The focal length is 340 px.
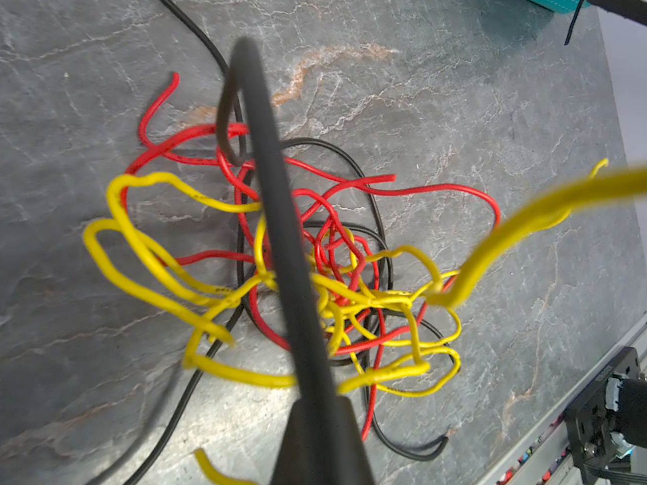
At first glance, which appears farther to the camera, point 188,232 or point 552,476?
point 552,476

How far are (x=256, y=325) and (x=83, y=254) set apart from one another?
79 millimetres

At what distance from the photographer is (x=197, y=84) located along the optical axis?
161 millimetres

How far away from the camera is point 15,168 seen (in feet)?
0.396

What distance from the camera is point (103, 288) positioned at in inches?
5.27

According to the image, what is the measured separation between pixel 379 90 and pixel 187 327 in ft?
0.612

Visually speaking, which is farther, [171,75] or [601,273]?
[601,273]

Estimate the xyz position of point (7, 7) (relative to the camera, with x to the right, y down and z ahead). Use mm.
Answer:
(-121, -84, 122)

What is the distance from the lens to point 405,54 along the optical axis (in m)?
0.252

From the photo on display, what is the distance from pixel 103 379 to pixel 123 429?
0.067 ft

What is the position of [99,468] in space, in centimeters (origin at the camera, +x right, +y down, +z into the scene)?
(-8.5, 8.0, 13.0)

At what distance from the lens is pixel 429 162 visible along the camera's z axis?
25.7 centimetres

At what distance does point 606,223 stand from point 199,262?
0.527 meters

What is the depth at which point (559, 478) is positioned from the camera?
32.7cm

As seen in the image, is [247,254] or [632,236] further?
[632,236]

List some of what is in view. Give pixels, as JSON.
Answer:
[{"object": "black cable", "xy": [275, 202]}]

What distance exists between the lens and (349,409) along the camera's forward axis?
91 mm

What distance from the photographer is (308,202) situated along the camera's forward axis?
0.630 ft
